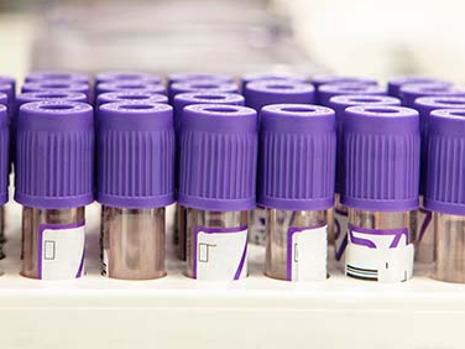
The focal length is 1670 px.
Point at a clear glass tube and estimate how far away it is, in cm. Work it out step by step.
Pixel: (134, 243)
Edges: (130, 209), (137, 279)
Size in pixels = sqrt((137 - 130)^2 + (279 - 209)^2) = 70 px
Physical size: about 1.5 cm
Depth = focal length * physical size / size in pixels = 1670 * 1.5 / 70 = 35.8 cm
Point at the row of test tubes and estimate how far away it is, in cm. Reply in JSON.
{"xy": [90, 152], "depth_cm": 36.7}
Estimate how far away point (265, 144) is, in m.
0.366
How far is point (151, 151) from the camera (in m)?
0.363
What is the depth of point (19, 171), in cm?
36.9
